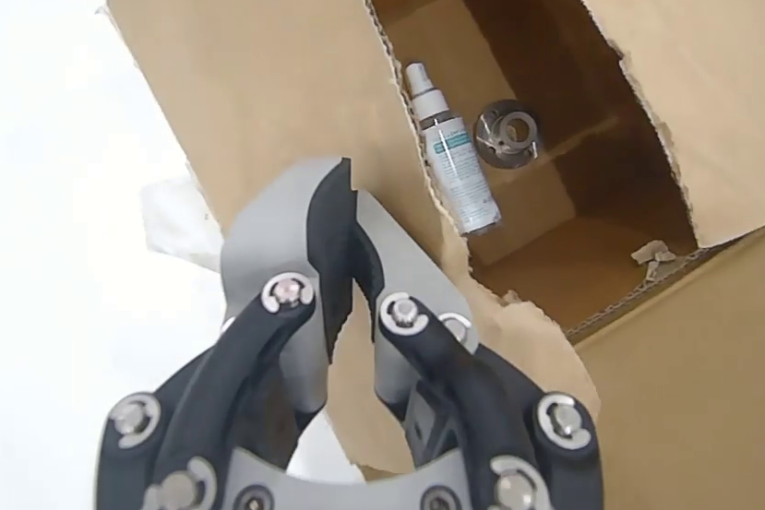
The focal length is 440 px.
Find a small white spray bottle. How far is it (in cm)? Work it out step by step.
Pixel: (452, 157)
Edges: (416, 63), (481, 232)
Size in pixels = √((481 - 416)² + (232 - 63)²) = 181 px
Real size ≈ 13.8 cm
Distance = focal length × real size / size in pixels = 440 × 13.8 / 181 = 33.5 cm
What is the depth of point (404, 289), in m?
0.096
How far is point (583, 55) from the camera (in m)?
0.371
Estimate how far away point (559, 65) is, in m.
0.371
